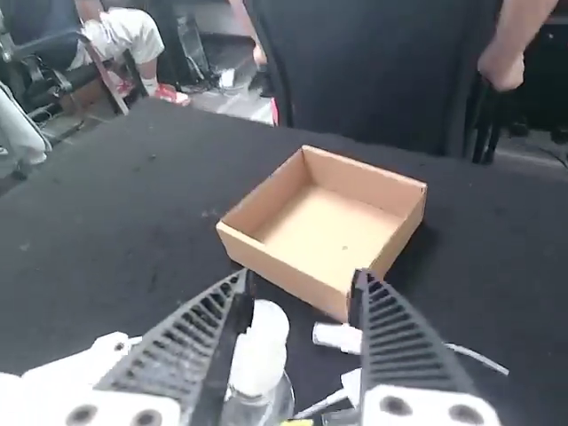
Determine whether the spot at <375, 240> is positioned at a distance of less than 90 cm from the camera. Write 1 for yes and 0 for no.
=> 1
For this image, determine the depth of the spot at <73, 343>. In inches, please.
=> Estimated at 15.3 in.
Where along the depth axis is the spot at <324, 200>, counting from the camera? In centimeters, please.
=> Approximately 45.1 cm.
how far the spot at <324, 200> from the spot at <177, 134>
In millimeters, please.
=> Roughly 269 mm.
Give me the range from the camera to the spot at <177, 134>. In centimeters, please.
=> About 59.9 cm.
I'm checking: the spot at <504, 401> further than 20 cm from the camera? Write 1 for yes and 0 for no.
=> 1
